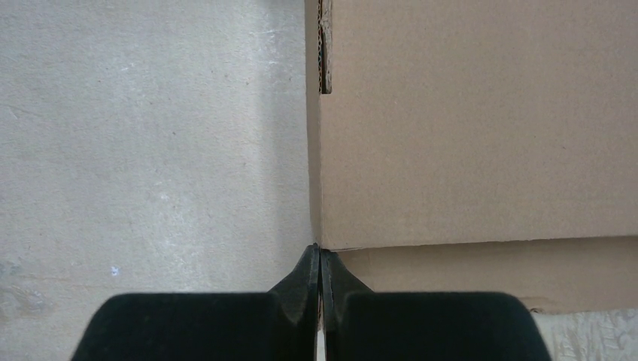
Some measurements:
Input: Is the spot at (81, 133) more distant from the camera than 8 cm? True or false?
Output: true
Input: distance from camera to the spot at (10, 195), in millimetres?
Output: 171 mm
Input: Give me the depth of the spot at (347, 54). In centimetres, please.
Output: 12.4 cm
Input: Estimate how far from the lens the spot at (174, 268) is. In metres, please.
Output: 0.184 m
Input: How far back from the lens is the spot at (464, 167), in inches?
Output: 5.2 in
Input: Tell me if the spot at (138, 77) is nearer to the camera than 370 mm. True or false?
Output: true
